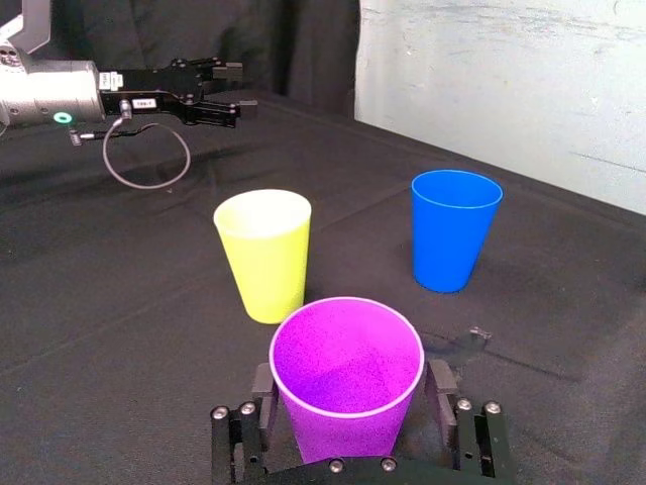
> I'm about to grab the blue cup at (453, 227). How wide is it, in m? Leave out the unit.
0.054
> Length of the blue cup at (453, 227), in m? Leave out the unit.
0.096
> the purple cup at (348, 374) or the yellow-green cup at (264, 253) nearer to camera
purple cup
